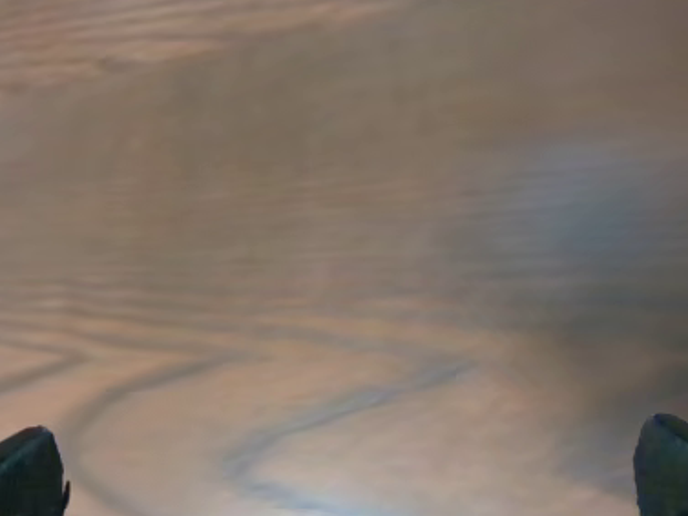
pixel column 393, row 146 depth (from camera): 27.0 cm
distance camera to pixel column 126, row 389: 28.0 cm
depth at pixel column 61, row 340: 30.6 cm
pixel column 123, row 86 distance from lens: 35.4 cm
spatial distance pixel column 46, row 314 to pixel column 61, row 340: 2.0 cm
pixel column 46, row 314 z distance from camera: 31.6 cm
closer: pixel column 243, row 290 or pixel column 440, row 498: pixel column 440, row 498
